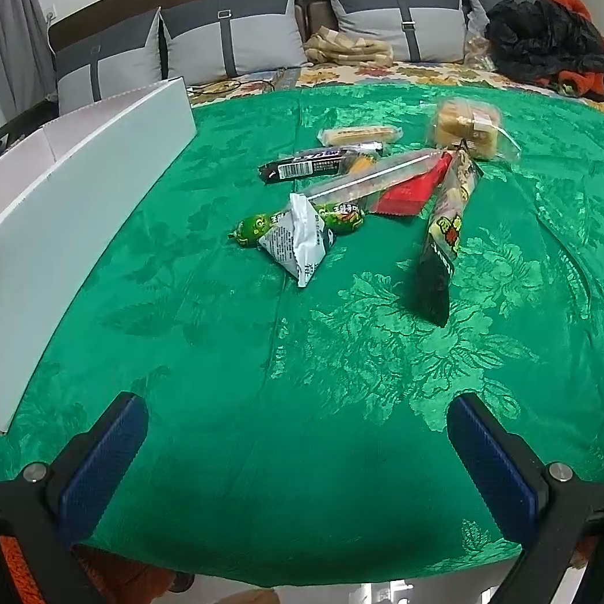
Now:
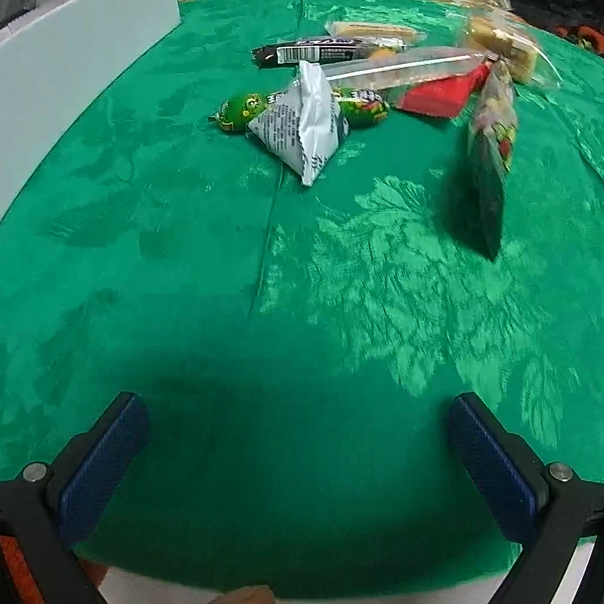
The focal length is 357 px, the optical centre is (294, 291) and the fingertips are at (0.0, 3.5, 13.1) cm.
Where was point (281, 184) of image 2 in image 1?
[284, 287]
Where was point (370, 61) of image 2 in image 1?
[349, 175]
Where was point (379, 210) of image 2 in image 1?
[356, 300]
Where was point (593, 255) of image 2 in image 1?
[540, 306]
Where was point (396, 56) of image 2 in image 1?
[370, 167]
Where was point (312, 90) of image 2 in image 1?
[300, 216]
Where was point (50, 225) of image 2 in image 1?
[112, 319]
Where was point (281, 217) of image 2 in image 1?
[284, 312]
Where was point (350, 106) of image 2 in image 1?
[333, 219]
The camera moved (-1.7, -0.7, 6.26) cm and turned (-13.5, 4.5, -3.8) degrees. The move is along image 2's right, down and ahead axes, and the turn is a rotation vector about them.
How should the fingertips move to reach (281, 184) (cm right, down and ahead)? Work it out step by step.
Match in image 1: (284, 287)
Lens distortion: small
With the camera's turn undone = (284, 287) rotated by (13.5, -4.5, 3.8) degrees = (258, 199)
Disparity in x = 258 - 281 = -23 px
Pixels from centre = 258 - 294 = -36 px
Depth = (focal length × move right - pixels from centre × move ahead) / disparity = (357 × (-1.7) - (-36) × 6.26) / (-23) = (-606.9 - (-225.36)) / (-23) = -381.54 / (-23) = 16.6 cm
Right of the camera = (x - centre x) × depth / focal length = (281 - 294) × 16.6 / 357 = -0.6 cm
Down from the camera = (y - centre y) × depth / focal length = (184 - 291) × 16.6 / 357 = -5.0 cm
Offset = (right, down, depth) - fingertips = (-0.6, -5.0, 16.6) - (0.0, 3.5, 13.1) = (-0.6, -8.5, 3.5) cm
Would closing now pinch that exact spot? no
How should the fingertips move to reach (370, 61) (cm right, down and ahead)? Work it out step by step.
Match in image 1: (349, 175)
Lens distortion: too large to triangulate
Depth by eye ≈ 19.1 cm
Right of the camera ≈ 4.9 cm
Down from the camera ≈ -14.8 cm
Offset = (right, down, depth) - fingertips = (4.9, -14.8, 19.1) - (0.0, 3.5, 13.1) = (4.9, -18.3, 6.0) cm
Would closing now pinch that exact spot? no
